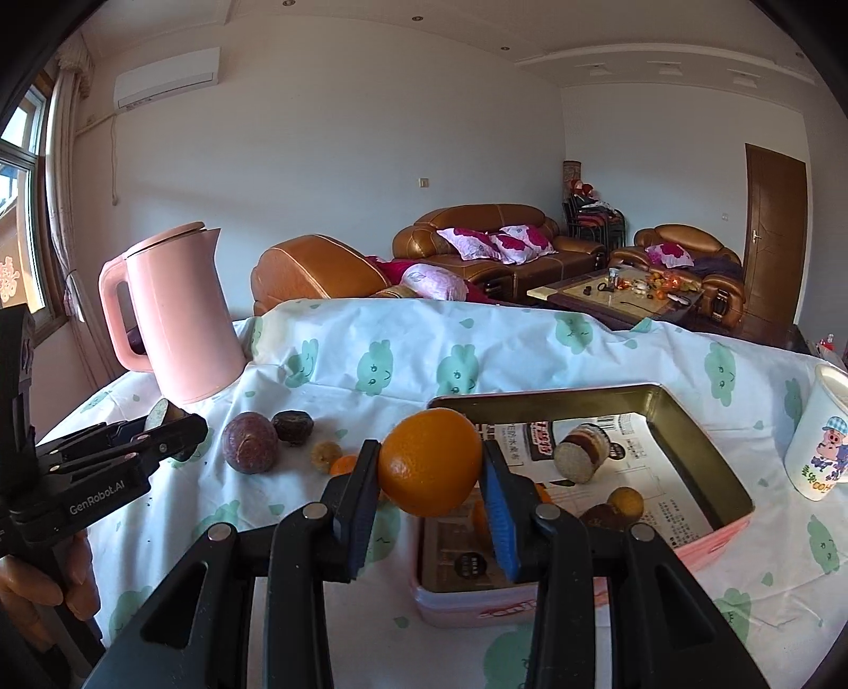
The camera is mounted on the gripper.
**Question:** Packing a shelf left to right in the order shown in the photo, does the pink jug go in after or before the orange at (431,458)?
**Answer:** before

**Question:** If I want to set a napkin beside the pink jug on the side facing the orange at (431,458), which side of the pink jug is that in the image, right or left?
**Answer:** right

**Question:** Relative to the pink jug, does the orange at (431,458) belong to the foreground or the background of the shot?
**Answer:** the foreground

